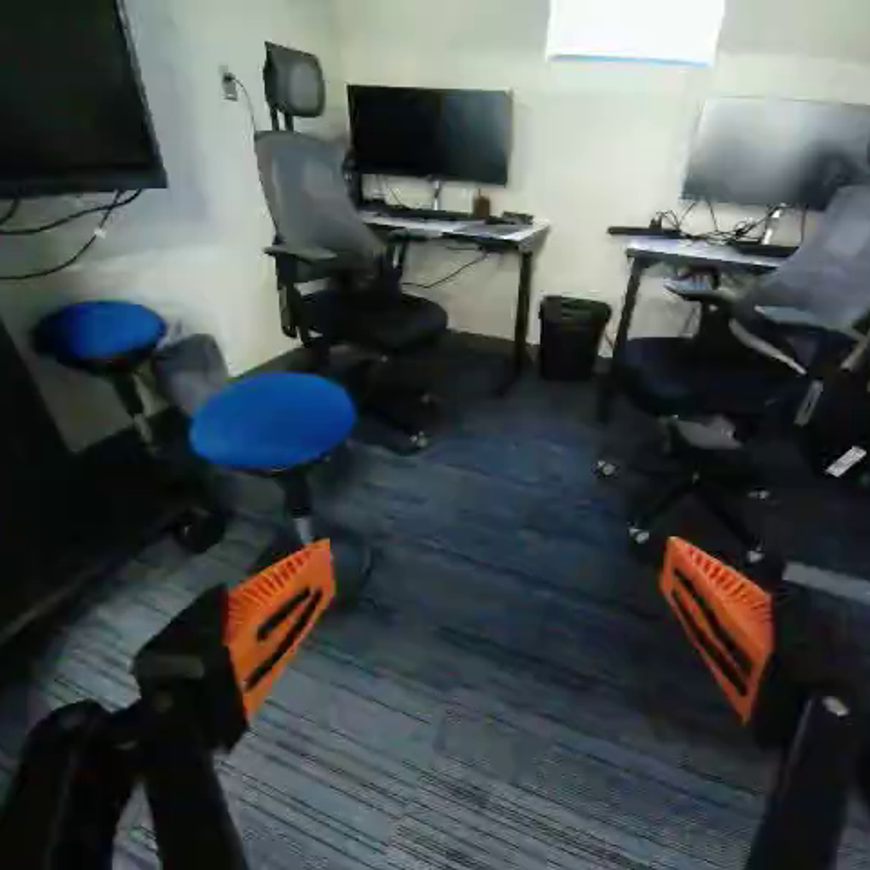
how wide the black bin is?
about 33 centimeters
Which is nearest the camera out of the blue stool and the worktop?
the blue stool
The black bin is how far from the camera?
about 233 centimeters
